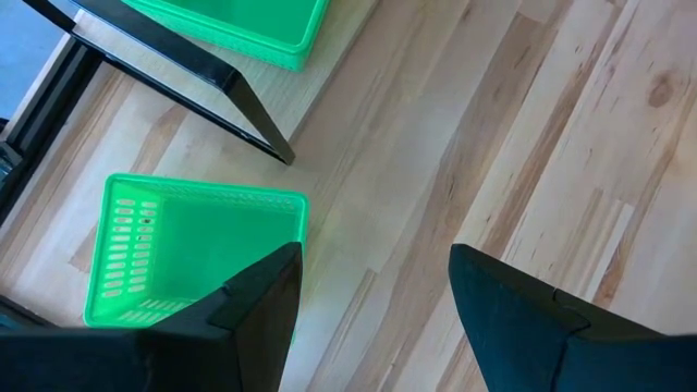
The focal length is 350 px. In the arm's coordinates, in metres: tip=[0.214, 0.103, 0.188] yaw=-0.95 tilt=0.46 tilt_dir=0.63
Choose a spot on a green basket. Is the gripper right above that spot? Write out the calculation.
Green basket: at (187, 230)
Spot straight below the gripper: (365, 246)
Error right in the picture ≈ -0.157 m
Error up in the picture ≈ 0.015 m
Picture right, in the arm's axes = (cos(yaw), sin(yaw)) = (cos(-0.95), sin(-0.95)) = (0.582, -0.813)
Picture up, in the arm's axes = (-sin(yaw), cos(yaw)) = (0.813, 0.582)
Move = error right * picture right + error up * picture up = -0.157 * (0.582, -0.813) + 0.015 * (0.813, 0.582) = (-0.079, 0.136) m
Goal = tip + move = (0.214, 0.103) + (-0.079, 0.136) = (0.135, 0.239) m
Distance to move = sqrt((-0.079)^2 + 0.136^2) = 0.157 m
Lined up (within 0.02 m)? 0.157 >= 0.02, so no
